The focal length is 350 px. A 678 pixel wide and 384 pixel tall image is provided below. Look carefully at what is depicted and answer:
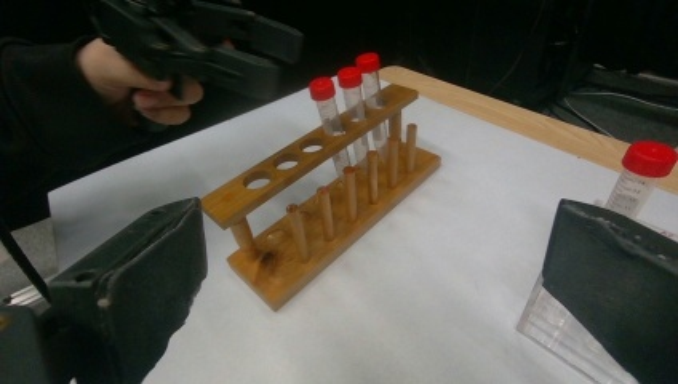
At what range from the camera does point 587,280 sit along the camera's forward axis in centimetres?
7.4

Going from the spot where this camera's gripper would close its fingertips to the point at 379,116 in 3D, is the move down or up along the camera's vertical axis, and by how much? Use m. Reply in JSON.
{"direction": "up", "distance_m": 0.078}

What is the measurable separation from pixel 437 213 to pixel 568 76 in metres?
1.52

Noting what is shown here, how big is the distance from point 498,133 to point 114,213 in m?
0.47

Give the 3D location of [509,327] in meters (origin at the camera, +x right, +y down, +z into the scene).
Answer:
(0.123, 0.097, 0.248)

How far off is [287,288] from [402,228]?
124 mm

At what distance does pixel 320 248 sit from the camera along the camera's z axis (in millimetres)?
303

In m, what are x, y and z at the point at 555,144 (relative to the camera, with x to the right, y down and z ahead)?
(0.275, -0.059, 0.437)

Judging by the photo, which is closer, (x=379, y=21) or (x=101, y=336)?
(x=101, y=336)

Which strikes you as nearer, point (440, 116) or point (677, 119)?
point (440, 116)

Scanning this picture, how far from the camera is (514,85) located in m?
1.48

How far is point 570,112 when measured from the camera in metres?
1.58

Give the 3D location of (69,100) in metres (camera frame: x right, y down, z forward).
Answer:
(-0.211, -0.072, 0.271)

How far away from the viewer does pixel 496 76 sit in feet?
4.78

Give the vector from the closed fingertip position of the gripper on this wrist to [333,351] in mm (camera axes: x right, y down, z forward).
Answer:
(-12, 108, 136)

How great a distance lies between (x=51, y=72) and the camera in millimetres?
261

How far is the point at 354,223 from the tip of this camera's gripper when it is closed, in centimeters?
21.1

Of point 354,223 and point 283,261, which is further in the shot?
point 354,223

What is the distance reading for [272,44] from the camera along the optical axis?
0.909ft

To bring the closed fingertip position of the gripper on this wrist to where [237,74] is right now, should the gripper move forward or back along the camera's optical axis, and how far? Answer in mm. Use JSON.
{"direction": "forward", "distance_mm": 101}

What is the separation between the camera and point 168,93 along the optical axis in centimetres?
27.4

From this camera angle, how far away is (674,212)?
0.31 meters

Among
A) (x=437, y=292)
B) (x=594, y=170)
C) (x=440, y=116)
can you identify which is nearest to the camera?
(x=437, y=292)

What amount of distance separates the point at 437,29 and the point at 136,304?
1646mm

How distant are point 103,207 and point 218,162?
141 mm

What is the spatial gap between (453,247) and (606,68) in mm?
2126

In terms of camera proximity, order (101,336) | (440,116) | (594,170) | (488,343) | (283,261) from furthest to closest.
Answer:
(440,116) → (594,170) → (283,261) → (488,343) → (101,336)
